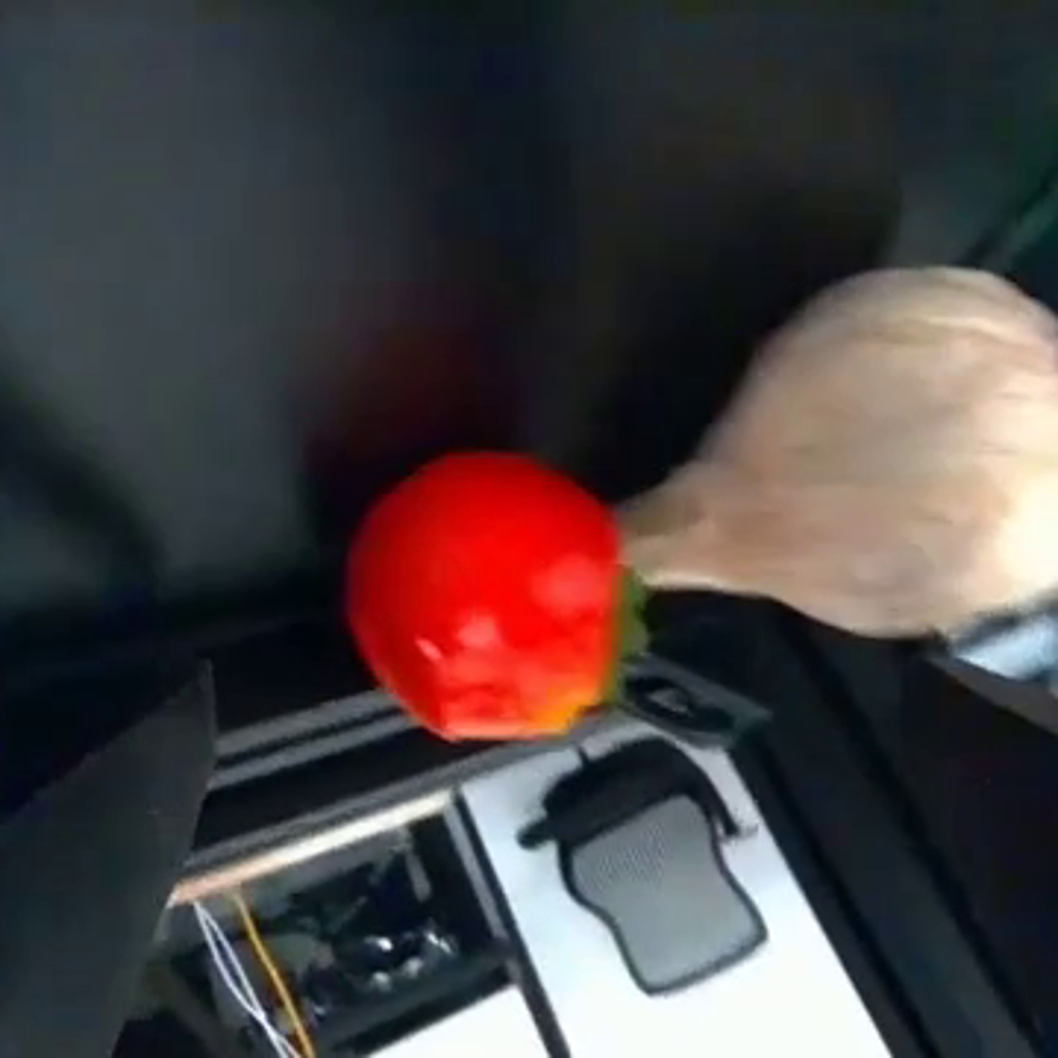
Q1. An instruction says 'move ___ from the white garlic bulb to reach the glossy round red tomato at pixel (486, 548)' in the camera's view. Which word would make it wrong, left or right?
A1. Right

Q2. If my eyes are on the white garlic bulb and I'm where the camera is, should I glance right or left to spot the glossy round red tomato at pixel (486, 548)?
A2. Left

